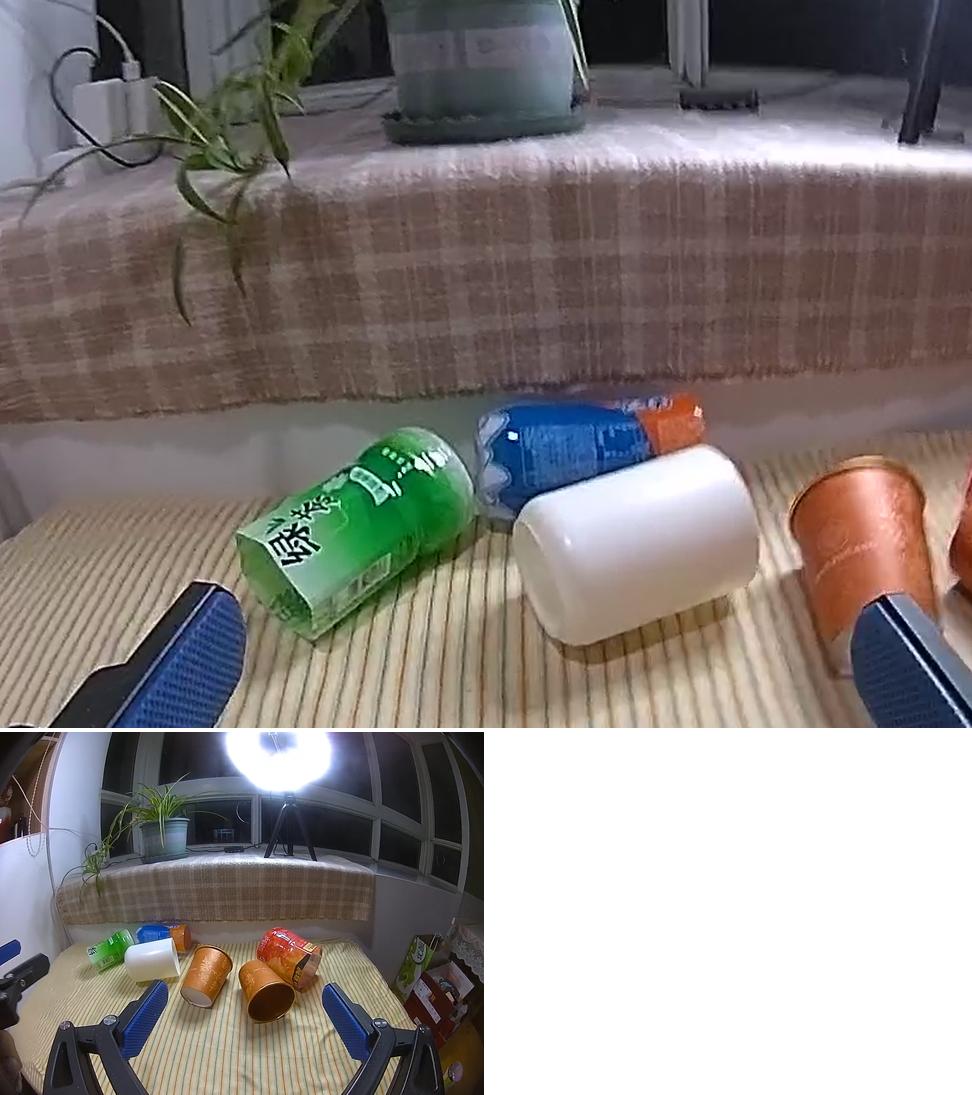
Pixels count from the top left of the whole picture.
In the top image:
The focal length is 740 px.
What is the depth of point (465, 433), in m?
0.429
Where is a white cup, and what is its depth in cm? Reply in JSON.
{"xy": [635, 545], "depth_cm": 29.9}
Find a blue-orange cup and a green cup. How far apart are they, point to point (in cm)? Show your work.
Blue-orange cup: pixel (586, 438), depth ~ 37.8 cm
Green cup: pixel (360, 532), depth ~ 32.5 cm
Offset in the image plane ~ 11.3 cm
Depth offset = 37.8 - 32.5 = 5.3 cm
Distance = sqrt(offset in the image plane**2 + depth offset**2) = sqrt(11.3**2 + 5.3**2) = 12.5 cm
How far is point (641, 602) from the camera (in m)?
0.304
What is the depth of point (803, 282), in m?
0.404
